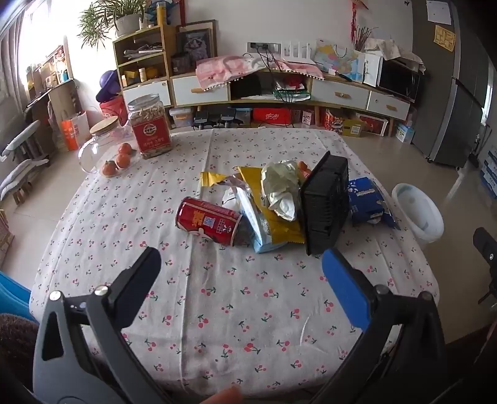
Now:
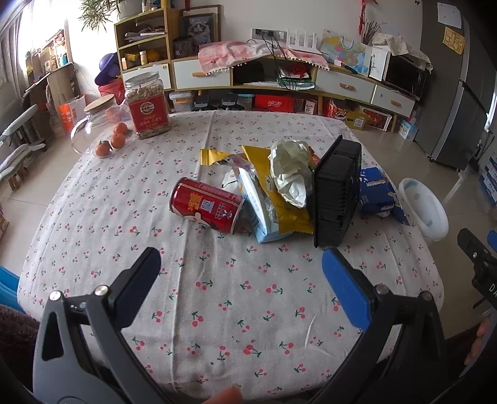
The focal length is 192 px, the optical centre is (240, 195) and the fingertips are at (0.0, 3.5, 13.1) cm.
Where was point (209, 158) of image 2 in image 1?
[209, 180]
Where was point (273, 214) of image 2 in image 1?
[267, 227]
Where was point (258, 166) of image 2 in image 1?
[253, 185]
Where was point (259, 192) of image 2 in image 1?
[254, 208]
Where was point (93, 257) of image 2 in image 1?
[106, 269]
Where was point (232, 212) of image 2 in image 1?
[231, 227]
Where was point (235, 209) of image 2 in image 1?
[234, 224]
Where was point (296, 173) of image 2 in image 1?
[285, 191]
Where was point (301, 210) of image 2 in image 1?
[291, 223]
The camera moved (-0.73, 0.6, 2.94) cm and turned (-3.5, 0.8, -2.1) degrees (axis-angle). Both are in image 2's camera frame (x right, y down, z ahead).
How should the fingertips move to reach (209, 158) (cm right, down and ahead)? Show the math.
Match in image 1: (209, 180)
Lens distortion: small
Corrected for the turn = (209, 180) rotated by (3.5, -0.8, 2.1) degrees = (207, 167)
Disparity in y = 167 − 158 = 9 px, too small to triangulate
Estimated depth ≈ 21.5 cm
Right of the camera = (x − centre x) × depth ÷ focal length = (209 − 240) × 21.5 ÷ 192 = -3.5 cm
Down from the camera = (y − centre y) × depth ÷ focal length = (158 − 195) × 21.5 ÷ 192 = -4.1 cm
From the fingertips = (right, down, depth) − fingertips = (-3.5, -4.1, 21.5) − (0.0, 3.5, 13.1) = (-3.5, -7.6, 8.4) cm
Would the fingertips close on that exact spot? no
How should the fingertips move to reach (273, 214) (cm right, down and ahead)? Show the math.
Match in image 1: (267, 227)
Lens distortion: small
Corrected for the turn = (267, 227) rotated by (3.5, -0.8, 2.1) degrees = (263, 216)
Disparity in x = 263 − 273 = -10 px
Pixels from centre = 263 − 240 = 23 px
Depth = (focal length × move right − pixels from centre × move ahead) ÷ disparity = (192 × (-0.73) − 23 × 2.94) ÷ (-10) = (-140.16 − 67.62) ÷ (-10) = -207.78 ÷ (-10) = 20.8 cm
Right of the camera = (x − centre x) × depth ÷ focal length = (273 − 240) × 20.8 ÷ 192 = 3.6 cm
Down from the camera = (y − centre y) × depth ÷ focal length = (214 − 195) × 20.8 ÷ 192 = 2.1 cm
From the fingertips = (right, down, depth) − fingertips = (3.6, 2.1, 20.8) − (0.0, 3.5, 13.1) = (3.6, -1.4, 7.7) cm
Would the fingertips close on that exact spot? no
